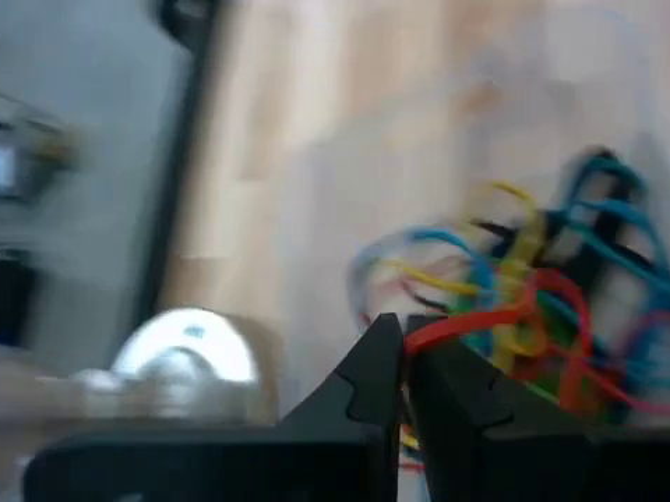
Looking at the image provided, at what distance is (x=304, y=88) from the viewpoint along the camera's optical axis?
1.064ft

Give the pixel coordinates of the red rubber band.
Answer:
(432, 332)

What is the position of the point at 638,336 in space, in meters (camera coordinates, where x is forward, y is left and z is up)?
(0.151, -0.107, -0.030)

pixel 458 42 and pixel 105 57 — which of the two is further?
pixel 105 57

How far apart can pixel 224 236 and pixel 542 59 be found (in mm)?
228

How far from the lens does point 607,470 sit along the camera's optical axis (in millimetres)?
34

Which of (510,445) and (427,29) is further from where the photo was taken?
(427,29)

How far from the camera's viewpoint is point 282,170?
312 millimetres

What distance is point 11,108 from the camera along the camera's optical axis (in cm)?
283.9

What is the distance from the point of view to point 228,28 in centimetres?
40.6

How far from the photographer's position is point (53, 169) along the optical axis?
257.8 cm

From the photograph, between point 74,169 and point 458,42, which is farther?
point 74,169

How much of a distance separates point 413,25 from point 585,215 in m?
0.184

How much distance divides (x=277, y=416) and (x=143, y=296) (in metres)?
0.156

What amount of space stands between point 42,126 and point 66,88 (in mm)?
268

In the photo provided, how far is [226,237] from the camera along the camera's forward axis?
0.323 meters

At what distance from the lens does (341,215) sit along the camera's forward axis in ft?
0.889

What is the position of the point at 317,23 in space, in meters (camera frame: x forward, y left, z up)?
(0.340, 0.013, 0.171)
